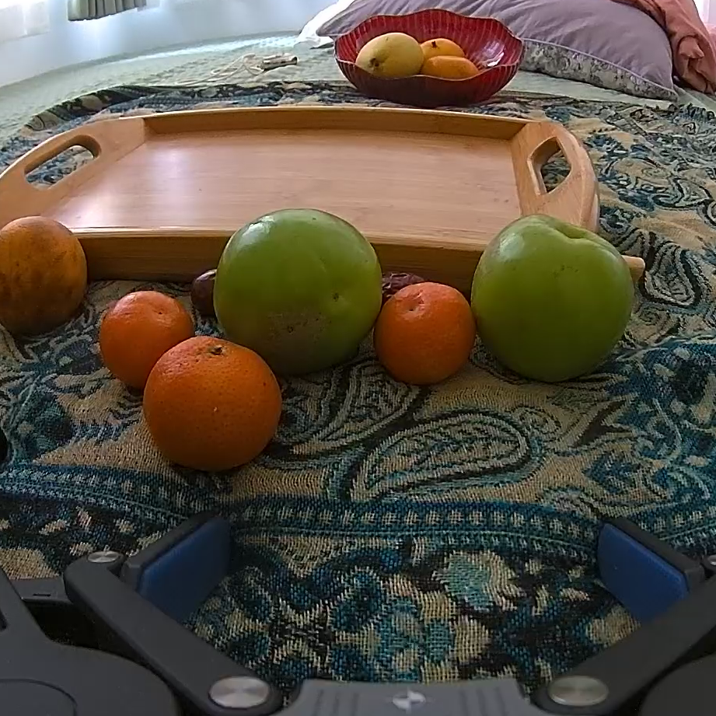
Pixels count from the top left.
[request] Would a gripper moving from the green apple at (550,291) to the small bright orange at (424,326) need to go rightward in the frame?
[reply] no
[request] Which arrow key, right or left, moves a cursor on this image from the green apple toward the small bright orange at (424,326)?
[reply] left
